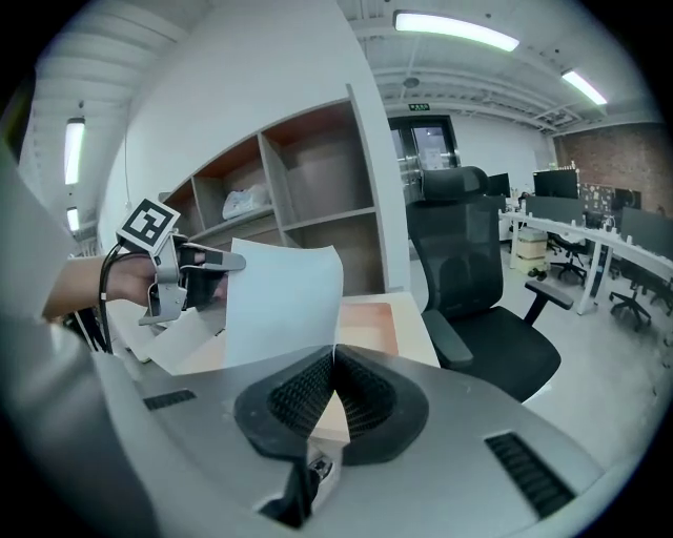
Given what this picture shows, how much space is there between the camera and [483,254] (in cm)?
59.7

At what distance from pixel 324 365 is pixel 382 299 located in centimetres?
31.0

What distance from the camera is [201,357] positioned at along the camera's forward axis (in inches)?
11.43

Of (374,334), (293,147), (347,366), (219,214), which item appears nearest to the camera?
(347,366)

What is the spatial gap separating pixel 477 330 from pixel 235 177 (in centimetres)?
122.3

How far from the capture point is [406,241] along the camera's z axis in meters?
0.480

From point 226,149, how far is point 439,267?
0.908 meters

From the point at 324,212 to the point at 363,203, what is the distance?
0.420ft

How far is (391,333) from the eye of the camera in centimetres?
28.5

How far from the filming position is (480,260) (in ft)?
1.977

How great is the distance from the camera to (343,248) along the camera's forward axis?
0.535m

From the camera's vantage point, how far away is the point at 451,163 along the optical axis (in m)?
2.372

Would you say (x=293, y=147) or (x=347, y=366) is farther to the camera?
(x=293, y=147)

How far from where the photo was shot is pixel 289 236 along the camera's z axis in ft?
1.450

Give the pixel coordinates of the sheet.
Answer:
(279,303)

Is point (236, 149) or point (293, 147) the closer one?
point (236, 149)

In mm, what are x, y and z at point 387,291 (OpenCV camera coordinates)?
(141, 62, 418)

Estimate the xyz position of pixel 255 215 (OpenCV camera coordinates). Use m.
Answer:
(-0.245, -0.162, 0.438)
